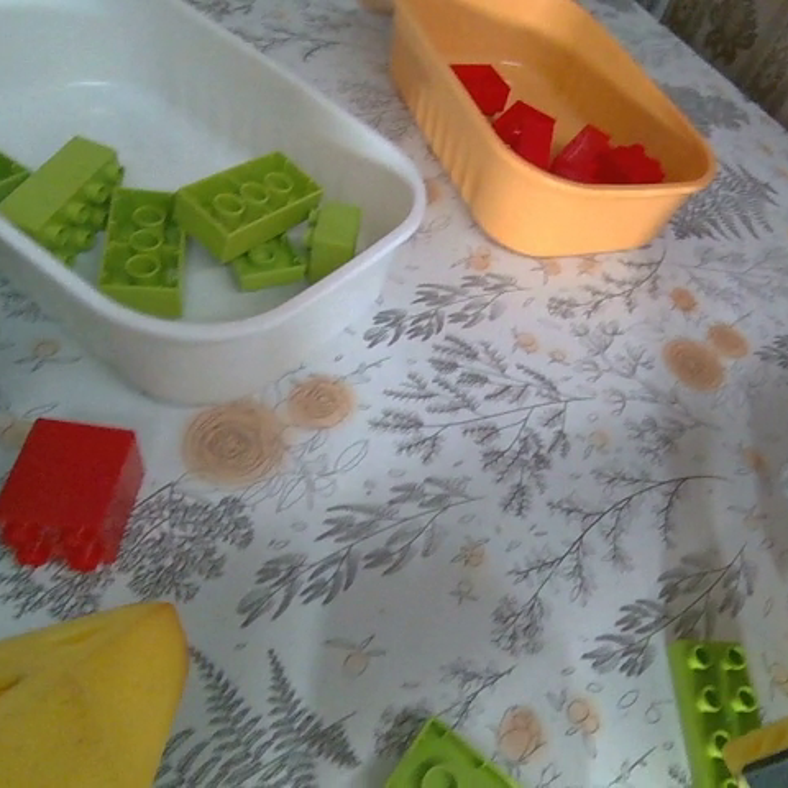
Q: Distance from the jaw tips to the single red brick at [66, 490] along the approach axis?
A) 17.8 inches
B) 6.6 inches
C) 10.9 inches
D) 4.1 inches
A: D
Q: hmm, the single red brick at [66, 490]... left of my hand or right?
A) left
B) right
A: A
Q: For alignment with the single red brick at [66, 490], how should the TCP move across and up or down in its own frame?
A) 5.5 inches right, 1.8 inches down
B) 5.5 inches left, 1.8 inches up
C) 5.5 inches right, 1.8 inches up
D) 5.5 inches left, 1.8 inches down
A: D
